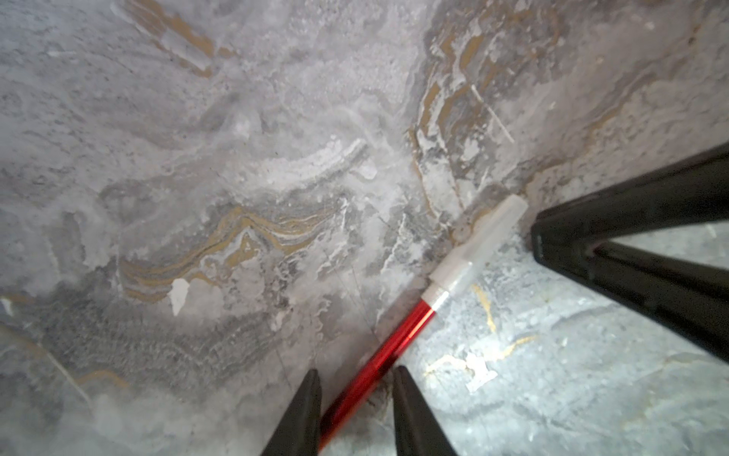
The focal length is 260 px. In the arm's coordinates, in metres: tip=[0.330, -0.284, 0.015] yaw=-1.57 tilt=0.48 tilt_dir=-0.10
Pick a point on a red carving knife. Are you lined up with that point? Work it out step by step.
Red carving knife: at (395, 340)
Where the gripper would land: (358, 378)
Offset right in the picture ≈ 0.014 m
Offset up in the picture ≈ 0.012 m
Picture right, in the arm's axes = (cos(yaw), sin(yaw)) = (cos(-1.57), sin(-1.57)) = (0.001, -1.000)
Picture up, in the arm's axes = (-sin(yaw), cos(yaw)) = (1.000, 0.001)
Move = offset right × picture right + offset up × picture up = 0.014 × (0.001, -1.000) + 0.012 × (1.000, 0.001) = (0.012, -0.014) m
Goal = tip + move = (0.330, -0.284) + (0.012, -0.014) = (0.342, -0.298) m
Length of the move = √(0.012² + (-0.014)²) = 0.018 m
Lined up (within 0.02 m)? 0.018 < 0.02, so yes
